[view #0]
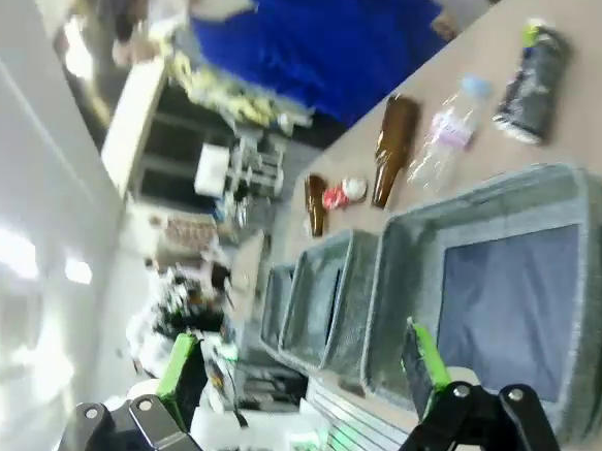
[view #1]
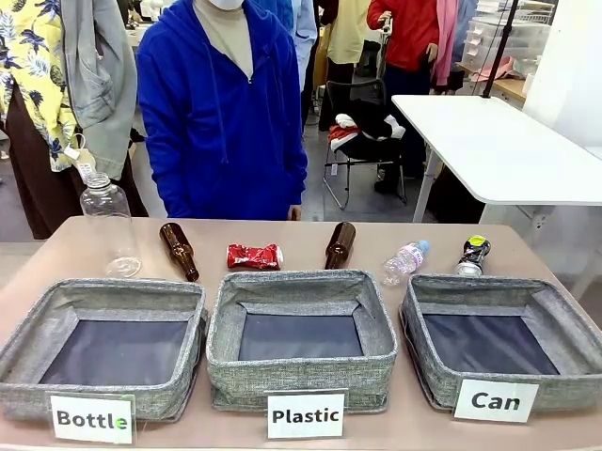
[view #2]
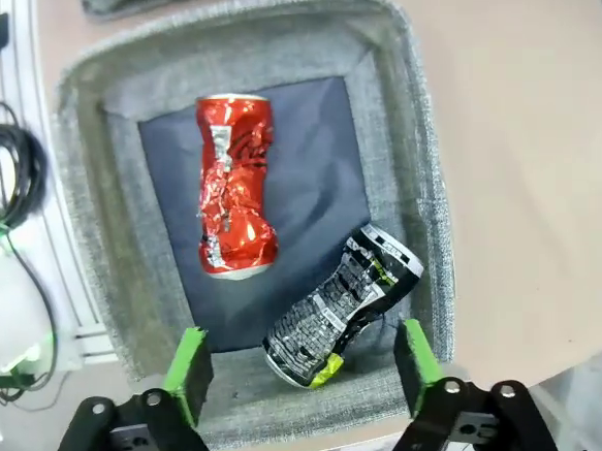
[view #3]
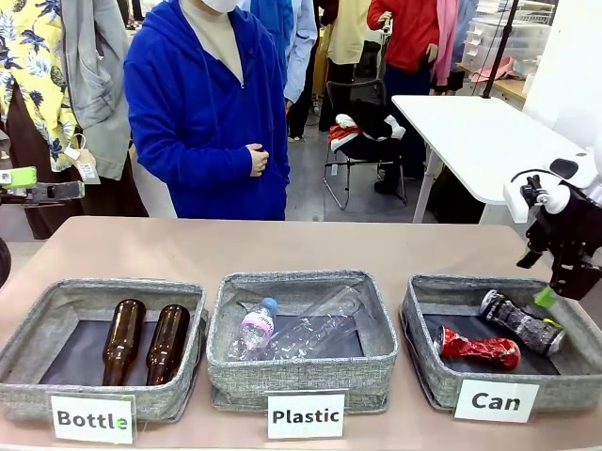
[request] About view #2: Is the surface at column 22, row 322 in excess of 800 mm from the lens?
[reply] no
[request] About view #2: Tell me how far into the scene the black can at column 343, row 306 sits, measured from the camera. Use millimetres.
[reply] The black can at column 343, row 306 sits about 263 mm away.
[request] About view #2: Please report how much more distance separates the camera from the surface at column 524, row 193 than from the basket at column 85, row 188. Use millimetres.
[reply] The surface at column 524, row 193 is 102 mm farther back.
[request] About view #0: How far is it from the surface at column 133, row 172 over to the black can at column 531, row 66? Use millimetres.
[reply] It's about 5256 mm.
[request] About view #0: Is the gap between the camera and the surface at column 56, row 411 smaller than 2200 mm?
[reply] no
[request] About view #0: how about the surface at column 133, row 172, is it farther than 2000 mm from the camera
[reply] yes
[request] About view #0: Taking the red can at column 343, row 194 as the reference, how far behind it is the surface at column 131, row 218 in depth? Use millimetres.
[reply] That's about 4170 mm.
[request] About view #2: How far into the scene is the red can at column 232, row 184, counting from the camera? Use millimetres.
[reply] Roughly 235 mm from the viewpoint.
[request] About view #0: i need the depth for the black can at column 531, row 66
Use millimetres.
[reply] That's 306 mm.
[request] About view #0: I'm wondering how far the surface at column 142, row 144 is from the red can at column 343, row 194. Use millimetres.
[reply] Straight line: 4733 mm.
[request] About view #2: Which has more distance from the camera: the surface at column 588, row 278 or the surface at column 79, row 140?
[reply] The surface at column 588, row 278, I'd say.
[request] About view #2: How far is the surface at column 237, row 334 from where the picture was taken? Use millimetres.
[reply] That's 305 mm.
